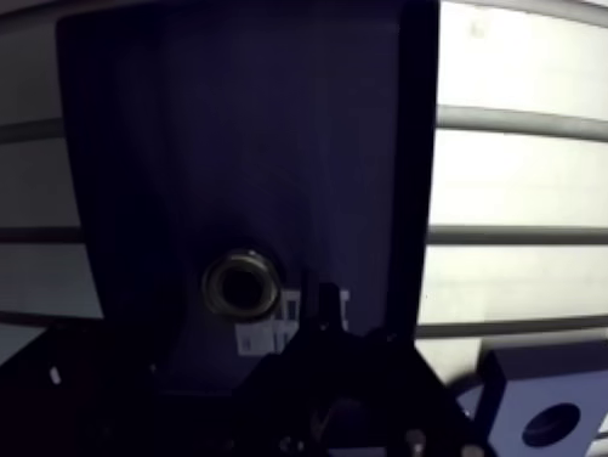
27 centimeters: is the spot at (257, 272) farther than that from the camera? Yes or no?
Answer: No.
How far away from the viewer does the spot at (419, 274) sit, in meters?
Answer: Approx. 0.175 meters.
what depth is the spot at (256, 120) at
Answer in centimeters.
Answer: Approx. 16.7 centimeters.
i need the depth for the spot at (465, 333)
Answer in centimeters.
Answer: Approx. 21.2 centimeters.
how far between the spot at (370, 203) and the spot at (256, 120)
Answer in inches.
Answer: Approx. 2.1 inches.
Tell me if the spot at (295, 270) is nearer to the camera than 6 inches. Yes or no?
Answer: No.
